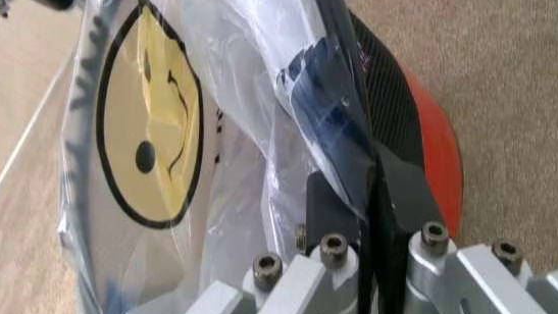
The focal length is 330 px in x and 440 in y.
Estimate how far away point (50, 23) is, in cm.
147.6
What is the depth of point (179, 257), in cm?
21.7
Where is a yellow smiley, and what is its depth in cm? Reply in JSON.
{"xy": [148, 129], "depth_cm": 21.2}
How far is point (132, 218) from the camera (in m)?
0.21
